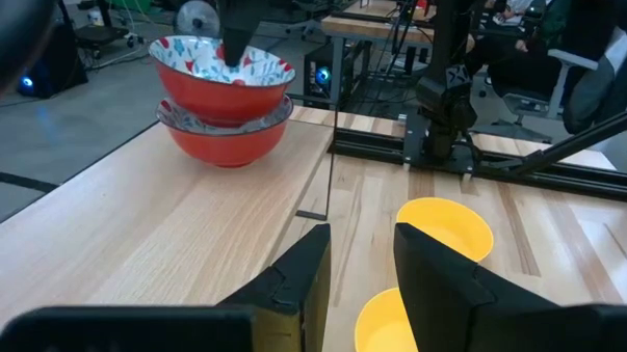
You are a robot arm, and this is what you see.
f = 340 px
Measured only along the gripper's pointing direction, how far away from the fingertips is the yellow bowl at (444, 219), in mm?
I'd say 328mm.
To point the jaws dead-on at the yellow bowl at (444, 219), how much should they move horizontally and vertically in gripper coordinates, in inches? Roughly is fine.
The gripper should go 6in to the right and 6in down.
